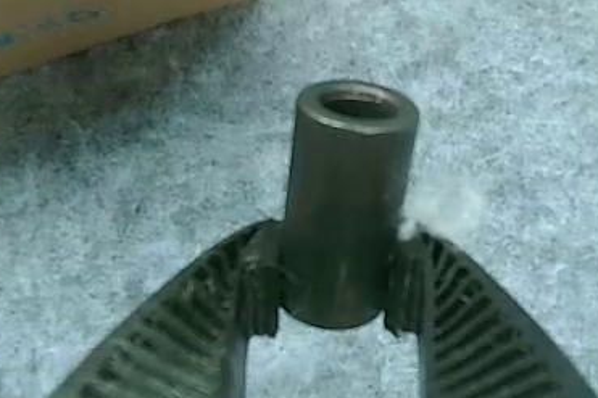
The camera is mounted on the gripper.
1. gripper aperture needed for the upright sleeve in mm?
A gripper closing on the upright sleeve needs an opening of about 19 mm.
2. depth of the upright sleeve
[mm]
Measured from the camera, the upright sleeve is 111 mm away.
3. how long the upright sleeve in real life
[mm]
Physically, the upright sleeve is about 42 mm in length.
